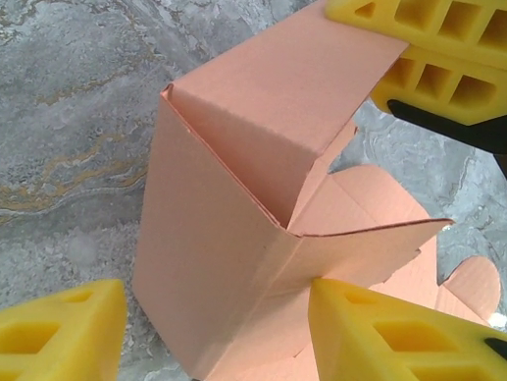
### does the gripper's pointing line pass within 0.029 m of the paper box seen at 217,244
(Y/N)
Y

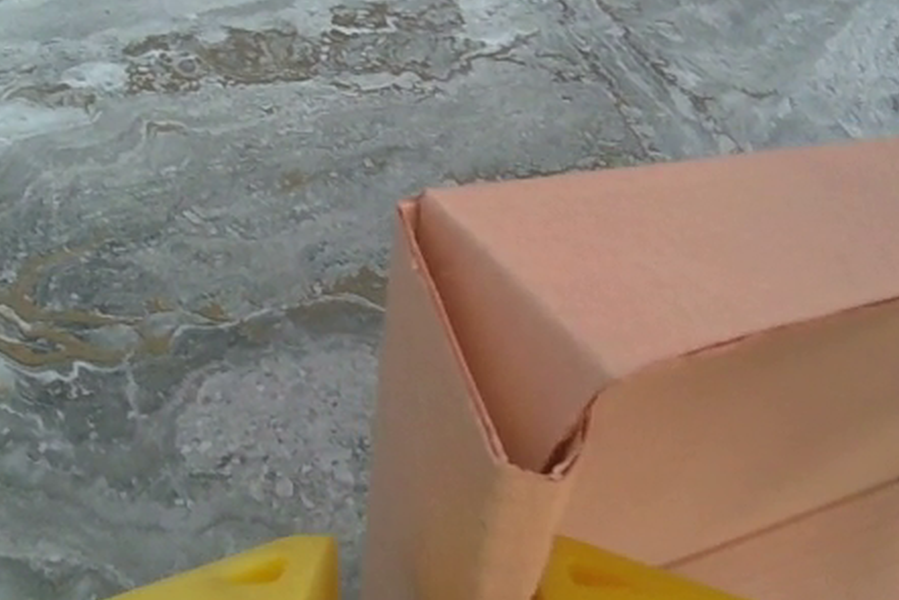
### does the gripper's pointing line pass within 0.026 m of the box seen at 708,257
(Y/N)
N

